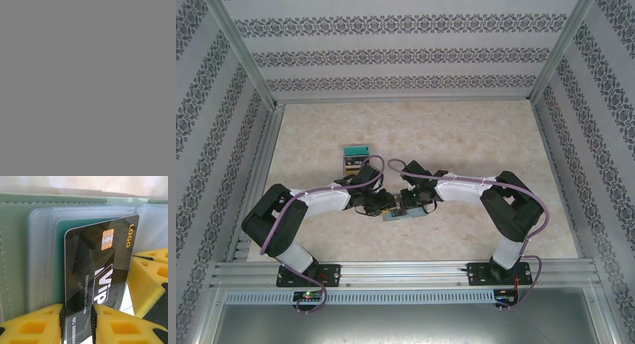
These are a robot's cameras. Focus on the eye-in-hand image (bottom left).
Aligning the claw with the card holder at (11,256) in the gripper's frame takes 0.03 meters left and 0.04 meters up.
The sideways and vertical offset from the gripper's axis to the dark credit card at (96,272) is 0.01 meters right and 0.02 meters up.
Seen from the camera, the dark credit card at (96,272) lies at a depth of 0.09 meters.
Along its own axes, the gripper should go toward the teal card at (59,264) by 0.01 meters left and 0.03 meters up.
